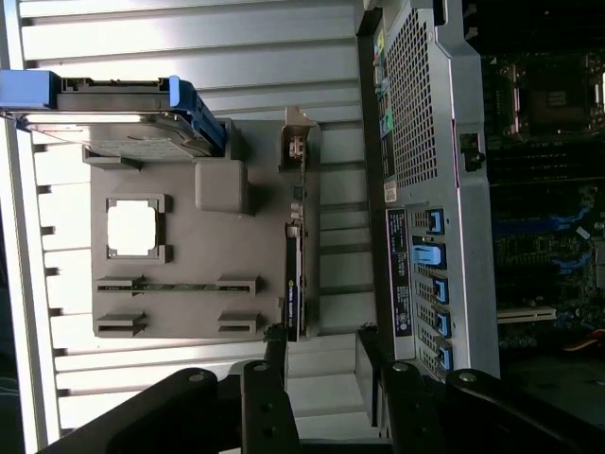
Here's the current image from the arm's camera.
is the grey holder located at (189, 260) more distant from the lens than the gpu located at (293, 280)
yes
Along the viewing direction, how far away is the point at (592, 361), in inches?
12.6 inches from the camera.
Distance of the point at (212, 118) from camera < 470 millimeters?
yes
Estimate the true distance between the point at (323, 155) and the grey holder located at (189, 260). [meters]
My estimate is 0.163 meters.
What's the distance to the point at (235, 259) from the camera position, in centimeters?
Roughly 35.6 centimeters from the viewpoint.
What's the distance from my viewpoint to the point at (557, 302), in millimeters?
It's about 347 millimeters away.
